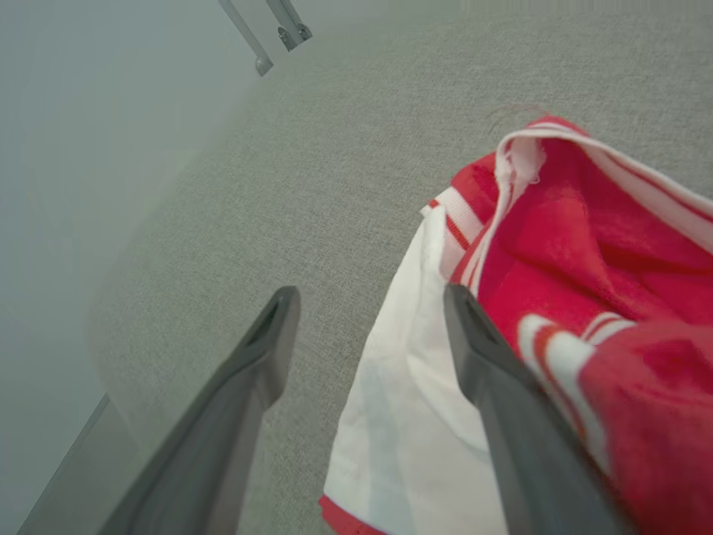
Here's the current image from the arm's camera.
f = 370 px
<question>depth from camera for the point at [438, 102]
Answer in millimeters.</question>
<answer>267 millimeters</answer>
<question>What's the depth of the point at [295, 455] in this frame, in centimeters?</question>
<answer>18.7 centimeters</answer>
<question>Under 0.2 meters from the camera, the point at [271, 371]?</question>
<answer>yes</answer>
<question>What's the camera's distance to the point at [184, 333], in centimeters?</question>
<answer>27.1 centimeters</answer>
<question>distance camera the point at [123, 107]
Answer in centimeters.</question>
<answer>60.3 centimeters</answer>
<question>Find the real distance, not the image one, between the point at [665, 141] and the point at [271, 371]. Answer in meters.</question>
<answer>0.210 meters</answer>
